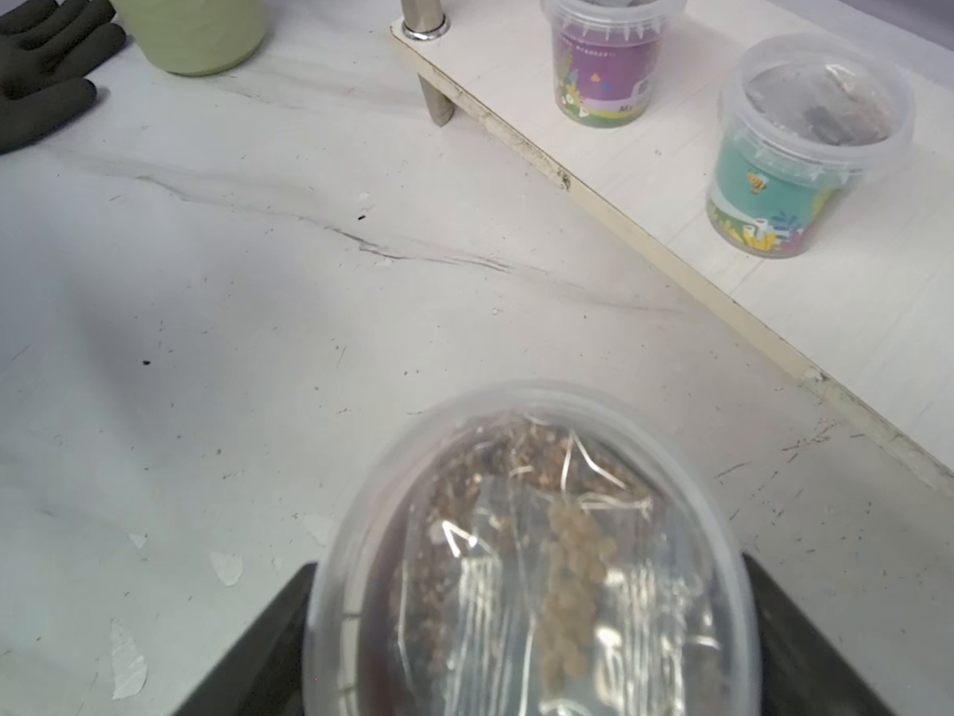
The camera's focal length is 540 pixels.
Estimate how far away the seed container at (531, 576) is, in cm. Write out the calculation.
Real size ≈ 6.5 cm
Opposite edges: (317, 575), (747, 575)
Size in the image = 747 − 317 = 430 px
Depth = focal length × real size / size in the image = 540 × 6.5 / 430 = 8.2 cm
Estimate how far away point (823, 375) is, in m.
0.214
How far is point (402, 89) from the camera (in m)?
0.414
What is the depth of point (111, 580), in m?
0.237
